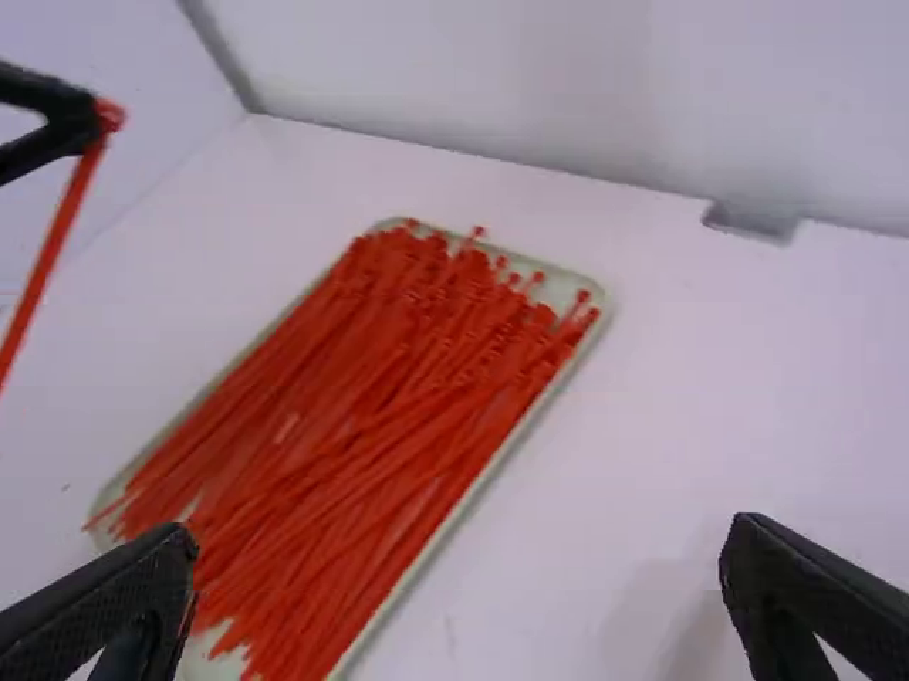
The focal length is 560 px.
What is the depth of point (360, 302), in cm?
48.2
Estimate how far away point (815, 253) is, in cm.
39.2
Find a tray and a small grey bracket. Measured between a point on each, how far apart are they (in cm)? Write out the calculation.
Tray: pixel (563, 283), depth ≈ 43.8 cm
Small grey bracket: pixel (769, 226), depth ≈ 42.3 cm
Gap across the image ≈ 16.1 cm
Depth gap = 43.8 - 42.3 = 1.5 cm
Straight-line distance = √(gap across the image² + depth gap²) = √(16.1² + 1.5²) = 16.2 cm
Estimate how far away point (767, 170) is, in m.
0.426
